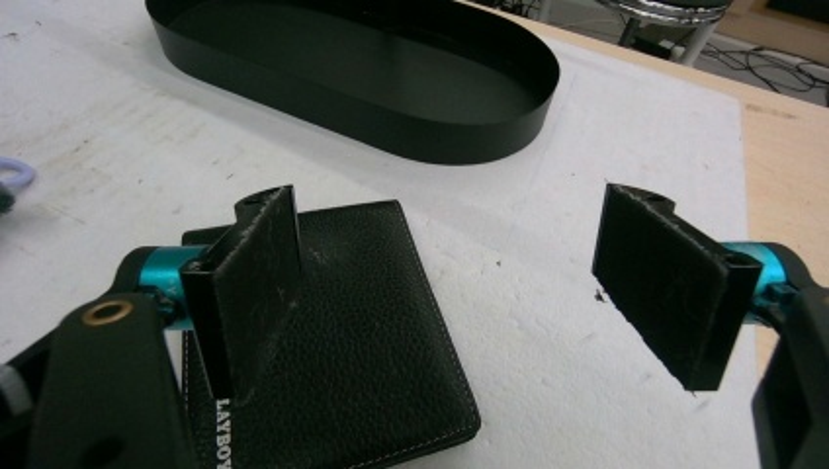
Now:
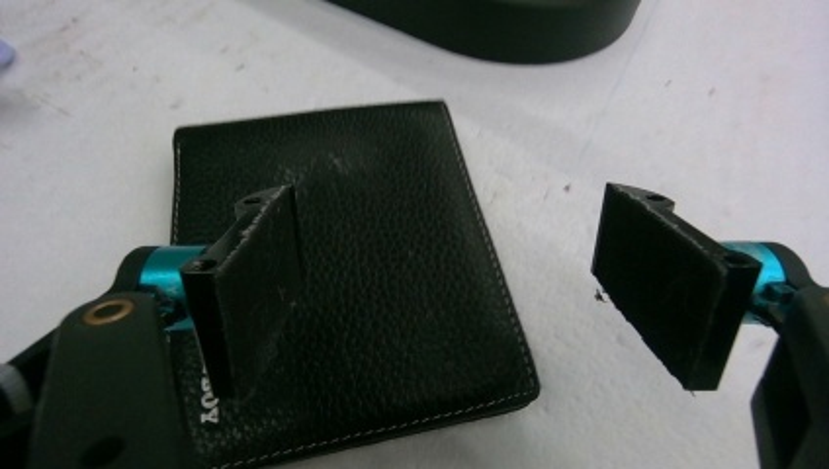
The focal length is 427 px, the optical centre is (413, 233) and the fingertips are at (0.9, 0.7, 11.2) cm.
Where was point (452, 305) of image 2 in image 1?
[412, 363]
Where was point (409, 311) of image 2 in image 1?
[378, 370]
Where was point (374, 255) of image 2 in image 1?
[349, 327]
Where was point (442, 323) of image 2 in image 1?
[405, 377]
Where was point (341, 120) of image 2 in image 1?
[317, 220]
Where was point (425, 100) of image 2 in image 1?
[382, 200]
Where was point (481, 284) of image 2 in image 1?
[433, 344]
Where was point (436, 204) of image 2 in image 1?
[396, 284]
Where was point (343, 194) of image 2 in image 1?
[322, 280]
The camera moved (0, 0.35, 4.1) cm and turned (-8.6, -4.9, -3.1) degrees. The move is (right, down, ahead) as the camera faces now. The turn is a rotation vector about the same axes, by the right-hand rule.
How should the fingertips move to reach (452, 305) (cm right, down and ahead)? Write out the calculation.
In image 1: (412, 363)
Lens distortion: small
Without the rotation = (412, 363) rotated by (8.6, 4.9, 3.1) degrees = (443, 297)
Disparity in x = 443 - 452 = -9 px, too small to triangulate
Depth ≈ 12.5 cm
Right of the camera = (x - centre x) × depth / focal length = (452 - 413) × 12.5 / 427 = 1.1 cm
Down from the camera = (y - centre y) × depth / focal length = (305 - 233) × 12.5 / 427 = 2.1 cm
Offset = (right, down, depth) - fingertips = (1.1, 2.1, 12.5) - (0.9, 0.7, 11.2) = (0.2, 1.4, 1.3) cm
Is that point where the fingertips would close? maybe
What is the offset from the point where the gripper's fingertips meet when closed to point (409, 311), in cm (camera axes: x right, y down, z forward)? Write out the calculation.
In image 1: (378, 370)
Lens distortion: small
Without the rotation = (378, 370) rotated by (8.6, 4.9, 3.1) degrees = (410, 301)
Disparity in y = 301 - 311 = -10 px
Pixels from centre = 301 - 233 = 68 px
Depth = (focal length × move down - pixels from centre × move ahead) / disparity = (427 × 0.35 - 68 × 4.1) / (-10) = (149.45 - 278.8) / (-10) = -129.35 / (-10) = 12.9 cm
Right of the camera = (x - centre x) × depth / focal length = (409 - 413) × 12.9 / 427 = -0.1 cm
Down from the camera = (y - centre y) × depth / focal length = (311 - 233) × 12.9 / 427 = 2.4 cm
Offset = (right, down, depth) - fingertips = (-0.1, 2.4, 12.9) - (0.9, 0.7, 11.2) = (-1.0, 1.7, 1.7) cm
Is that point where the fingertips would close? no
